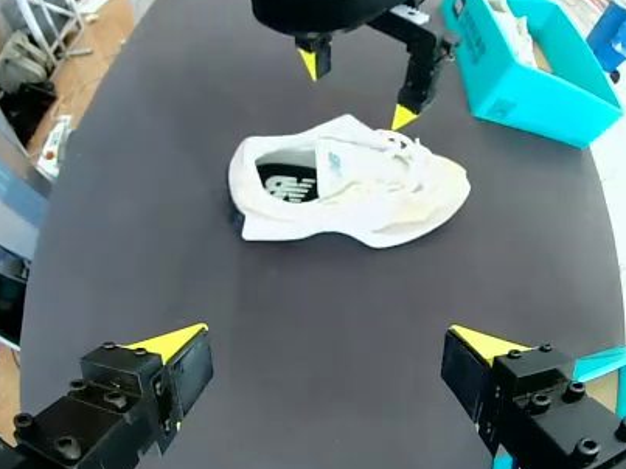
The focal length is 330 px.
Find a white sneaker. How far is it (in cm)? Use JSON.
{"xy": [358, 180], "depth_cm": 31.6}
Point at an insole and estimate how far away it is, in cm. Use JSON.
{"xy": [292, 184], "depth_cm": 36.0}
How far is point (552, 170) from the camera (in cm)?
49.2
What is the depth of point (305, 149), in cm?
34.4
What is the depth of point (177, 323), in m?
0.325
